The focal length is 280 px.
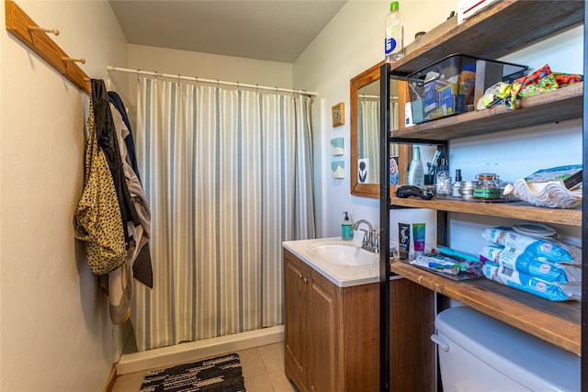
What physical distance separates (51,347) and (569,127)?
1.87 metres

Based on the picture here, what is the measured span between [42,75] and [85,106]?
410mm

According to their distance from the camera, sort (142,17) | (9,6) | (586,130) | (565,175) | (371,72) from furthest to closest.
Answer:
(142,17), (371,72), (9,6), (565,175), (586,130)

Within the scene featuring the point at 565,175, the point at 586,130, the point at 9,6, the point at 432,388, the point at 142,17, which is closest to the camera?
the point at 586,130

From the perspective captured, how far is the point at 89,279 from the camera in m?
1.42

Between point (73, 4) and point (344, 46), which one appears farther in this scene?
point (344, 46)

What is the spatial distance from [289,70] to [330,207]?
1519 mm

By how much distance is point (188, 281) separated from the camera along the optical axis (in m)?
2.12

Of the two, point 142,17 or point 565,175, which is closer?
point 565,175

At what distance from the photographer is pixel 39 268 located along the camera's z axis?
0.98m

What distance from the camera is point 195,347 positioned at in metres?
2.05

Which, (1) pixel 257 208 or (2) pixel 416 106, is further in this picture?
(1) pixel 257 208

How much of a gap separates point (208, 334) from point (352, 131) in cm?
188

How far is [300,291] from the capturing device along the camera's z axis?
1.49m

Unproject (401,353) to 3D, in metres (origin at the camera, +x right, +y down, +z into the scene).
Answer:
(0.45, 0.67, 1.19)

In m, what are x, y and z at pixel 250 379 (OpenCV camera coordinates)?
(-0.28, 1.19, 1.81)

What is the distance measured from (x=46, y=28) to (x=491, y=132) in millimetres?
1694

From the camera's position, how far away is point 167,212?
79.8 inches

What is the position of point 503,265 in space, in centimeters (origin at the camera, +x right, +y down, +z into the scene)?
(60, 20, 80)

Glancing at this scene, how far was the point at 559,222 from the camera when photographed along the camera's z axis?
0.55 metres

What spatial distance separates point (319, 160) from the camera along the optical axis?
7.99 feet

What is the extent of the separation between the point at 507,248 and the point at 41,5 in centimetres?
175

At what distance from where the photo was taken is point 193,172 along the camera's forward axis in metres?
2.10
